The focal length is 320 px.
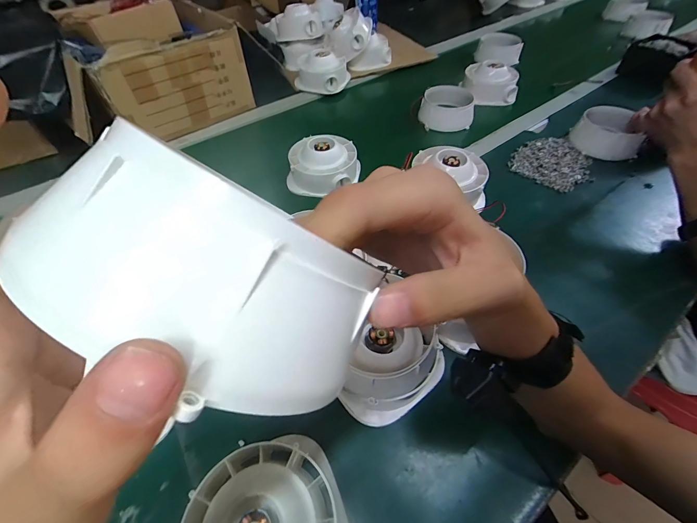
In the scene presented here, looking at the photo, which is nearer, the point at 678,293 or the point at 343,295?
the point at 343,295

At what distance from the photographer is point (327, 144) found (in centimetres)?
58.6

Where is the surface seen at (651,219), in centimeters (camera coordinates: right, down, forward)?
(49.8, -7.0, 52.1)

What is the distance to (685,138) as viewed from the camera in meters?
0.448

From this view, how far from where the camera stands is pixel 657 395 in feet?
2.175

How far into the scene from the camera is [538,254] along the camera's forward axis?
1.961 ft

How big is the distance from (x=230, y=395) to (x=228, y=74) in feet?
2.629

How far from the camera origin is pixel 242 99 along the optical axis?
755 mm

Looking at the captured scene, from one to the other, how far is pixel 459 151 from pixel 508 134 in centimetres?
23.7

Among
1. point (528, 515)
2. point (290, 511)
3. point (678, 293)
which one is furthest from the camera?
point (678, 293)

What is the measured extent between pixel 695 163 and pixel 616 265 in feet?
0.558

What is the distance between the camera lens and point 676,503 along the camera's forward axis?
22.6cm

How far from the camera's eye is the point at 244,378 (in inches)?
3.20

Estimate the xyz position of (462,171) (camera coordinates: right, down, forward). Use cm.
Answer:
(19.2, -15.3, 53.6)

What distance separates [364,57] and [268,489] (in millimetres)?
968

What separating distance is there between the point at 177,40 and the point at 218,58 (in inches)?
3.31

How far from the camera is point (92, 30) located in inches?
25.04

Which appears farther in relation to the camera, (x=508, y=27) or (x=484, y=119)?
(x=508, y=27)

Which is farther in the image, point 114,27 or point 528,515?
point 114,27

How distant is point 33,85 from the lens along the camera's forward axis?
1.824 ft

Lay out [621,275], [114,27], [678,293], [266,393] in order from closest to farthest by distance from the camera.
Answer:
[266,393] < [678,293] < [621,275] < [114,27]

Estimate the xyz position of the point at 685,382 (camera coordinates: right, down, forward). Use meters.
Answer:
(0.610, 0.218, 0.574)

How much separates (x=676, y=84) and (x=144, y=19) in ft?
3.179
